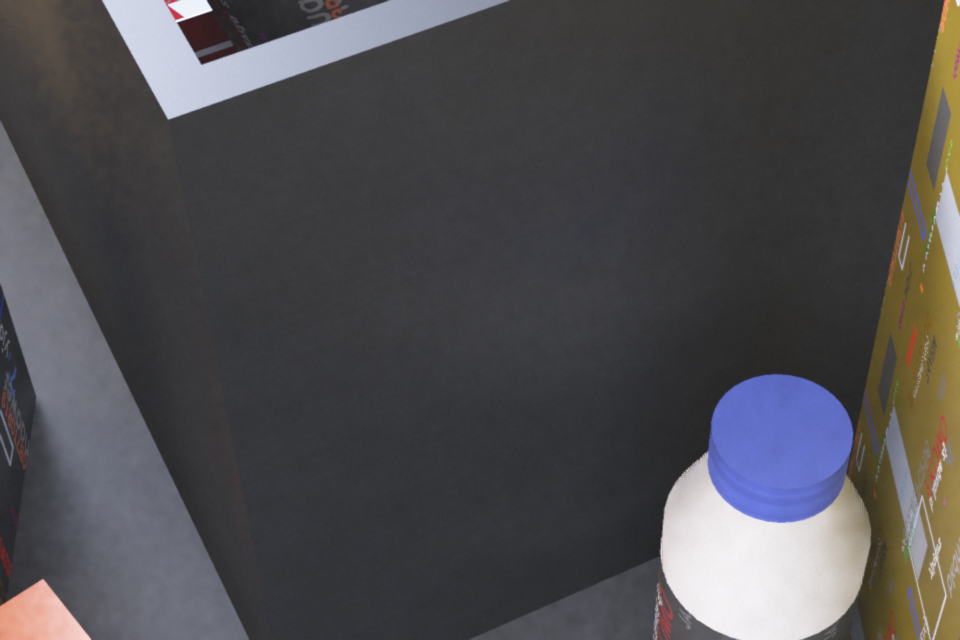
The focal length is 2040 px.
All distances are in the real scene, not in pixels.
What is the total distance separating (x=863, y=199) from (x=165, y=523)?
0.216 metres

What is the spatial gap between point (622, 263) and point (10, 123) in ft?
0.867

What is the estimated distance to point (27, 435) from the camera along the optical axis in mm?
584

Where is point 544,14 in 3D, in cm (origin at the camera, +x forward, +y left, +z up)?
(38.4, -1.2, 5.7)

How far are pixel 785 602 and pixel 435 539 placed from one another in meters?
0.094

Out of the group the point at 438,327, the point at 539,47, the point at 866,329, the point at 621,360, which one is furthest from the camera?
the point at 866,329

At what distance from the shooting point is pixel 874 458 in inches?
18.85

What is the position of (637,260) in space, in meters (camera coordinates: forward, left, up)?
(0.454, -0.035, 0.013)

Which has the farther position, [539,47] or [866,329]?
[866,329]

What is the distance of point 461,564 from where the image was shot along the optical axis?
514 mm

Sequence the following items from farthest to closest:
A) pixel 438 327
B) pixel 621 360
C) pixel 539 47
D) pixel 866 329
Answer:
1. pixel 866 329
2. pixel 621 360
3. pixel 438 327
4. pixel 539 47

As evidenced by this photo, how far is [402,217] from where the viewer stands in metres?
0.407

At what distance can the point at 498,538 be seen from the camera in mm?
513

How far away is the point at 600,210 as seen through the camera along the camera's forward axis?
0.435m

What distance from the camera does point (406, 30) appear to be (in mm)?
372

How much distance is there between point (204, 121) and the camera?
36.4cm

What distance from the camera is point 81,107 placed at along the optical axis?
464 millimetres

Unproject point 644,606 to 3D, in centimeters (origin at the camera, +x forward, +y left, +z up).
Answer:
(54.9, -4.4, -7.7)

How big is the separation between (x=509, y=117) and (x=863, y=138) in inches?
3.96

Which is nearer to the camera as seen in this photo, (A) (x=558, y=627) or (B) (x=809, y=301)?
(B) (x=809, y=301)

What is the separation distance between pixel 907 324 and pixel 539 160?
89mm

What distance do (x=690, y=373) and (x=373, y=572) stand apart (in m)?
0.091

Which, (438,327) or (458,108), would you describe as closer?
(458,108)
